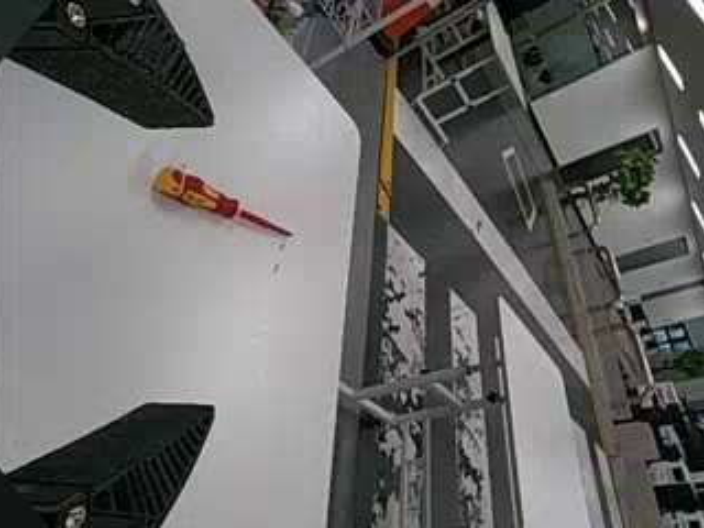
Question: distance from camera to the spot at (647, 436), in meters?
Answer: 5.38

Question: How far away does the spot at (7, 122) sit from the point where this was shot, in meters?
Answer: 0.40

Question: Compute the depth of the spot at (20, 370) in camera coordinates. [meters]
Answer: 0.35

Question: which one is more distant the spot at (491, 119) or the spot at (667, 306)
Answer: spot at (667, 306)

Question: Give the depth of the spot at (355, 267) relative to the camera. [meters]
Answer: 2.22

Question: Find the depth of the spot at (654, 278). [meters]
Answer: 8.80

